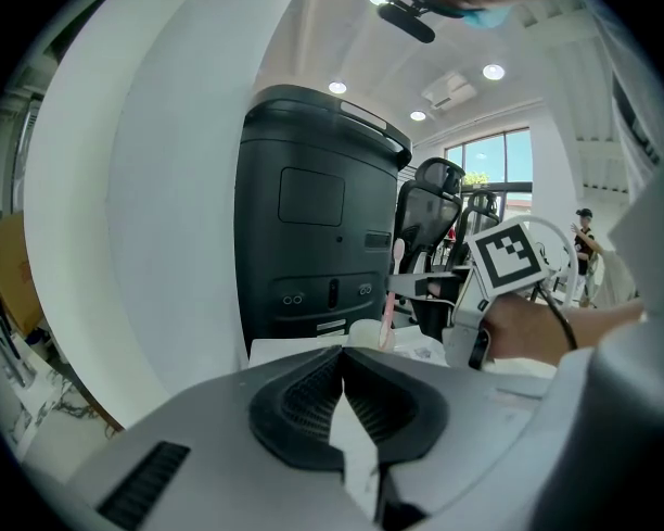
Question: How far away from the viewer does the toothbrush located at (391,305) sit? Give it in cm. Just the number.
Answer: 23.7

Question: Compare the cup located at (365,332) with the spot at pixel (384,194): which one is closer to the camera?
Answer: cup located at (365,332)

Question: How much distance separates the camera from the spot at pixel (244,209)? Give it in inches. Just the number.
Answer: 12.8

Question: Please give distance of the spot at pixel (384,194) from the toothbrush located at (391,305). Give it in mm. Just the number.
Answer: 369

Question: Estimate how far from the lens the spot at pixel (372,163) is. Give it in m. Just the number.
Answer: 0.415

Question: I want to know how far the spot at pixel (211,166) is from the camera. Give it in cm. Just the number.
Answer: 15.9

